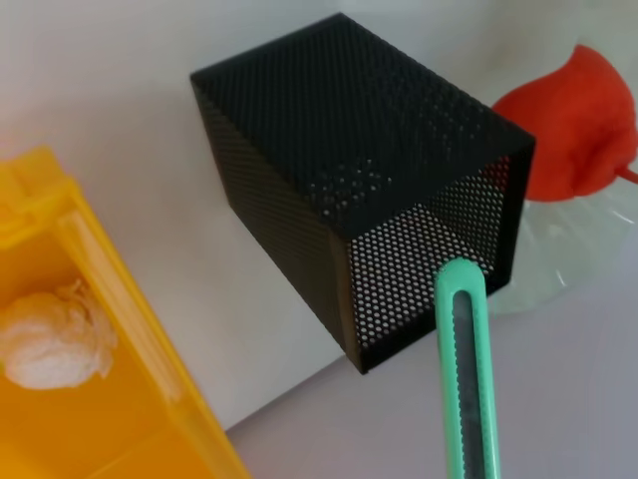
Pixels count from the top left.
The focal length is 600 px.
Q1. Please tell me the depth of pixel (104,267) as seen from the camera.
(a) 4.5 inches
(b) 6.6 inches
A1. b

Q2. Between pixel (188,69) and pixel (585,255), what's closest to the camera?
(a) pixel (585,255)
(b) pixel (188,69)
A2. b

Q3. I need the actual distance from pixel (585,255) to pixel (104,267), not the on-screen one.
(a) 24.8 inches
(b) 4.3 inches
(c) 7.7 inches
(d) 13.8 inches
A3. d

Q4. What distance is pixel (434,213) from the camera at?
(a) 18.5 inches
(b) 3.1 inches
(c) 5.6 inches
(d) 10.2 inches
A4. d

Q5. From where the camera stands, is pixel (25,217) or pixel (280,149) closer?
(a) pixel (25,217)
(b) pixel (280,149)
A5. a

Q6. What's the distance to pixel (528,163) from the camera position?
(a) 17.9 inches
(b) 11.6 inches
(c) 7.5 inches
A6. c

